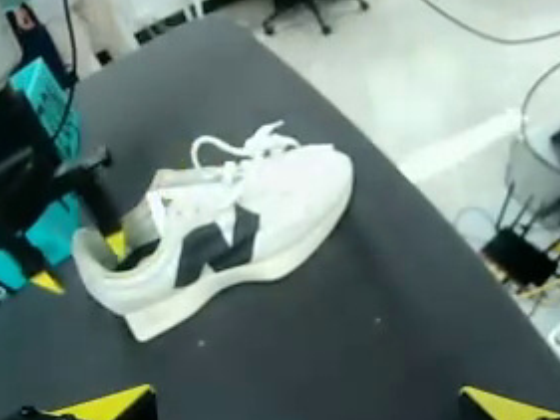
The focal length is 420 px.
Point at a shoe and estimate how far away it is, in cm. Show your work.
Pixel: (210, 231)
Opposite edges: (178, 172), (262, 281)
Size in pixels = √((262 - 178)² + (281 - 172)²) = 138 px
Actual size ≈ 13.0 cm
Depth = focal length · actual size / size in pixels = 420 · 13.0 / 138 = 39.6 cm
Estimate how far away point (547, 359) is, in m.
0.301
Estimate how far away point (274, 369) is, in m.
0.354
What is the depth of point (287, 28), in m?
2.479
